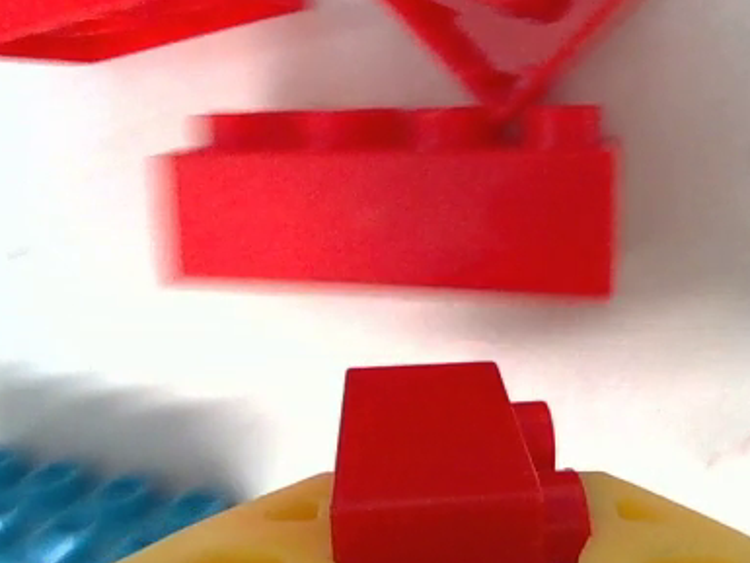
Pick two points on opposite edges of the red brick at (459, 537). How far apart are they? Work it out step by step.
Actual span ≈ 2.5 cm
Edges: (332, 537), (587, 537)
Apparent span = 587 - 332 = 255 px
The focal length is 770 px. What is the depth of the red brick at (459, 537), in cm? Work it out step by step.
Distance from the camera = focal length × actual span / apparent span = 770 × 2.5 / 255 = 7.5 cm
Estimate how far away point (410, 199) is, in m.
0.101
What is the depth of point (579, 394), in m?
0.131
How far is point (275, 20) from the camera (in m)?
0.133
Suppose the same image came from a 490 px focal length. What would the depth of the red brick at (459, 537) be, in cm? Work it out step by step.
Distance from the camera = focal length × actual span / apparent span = 490 × 2.5 / 255 = 4.8 cm
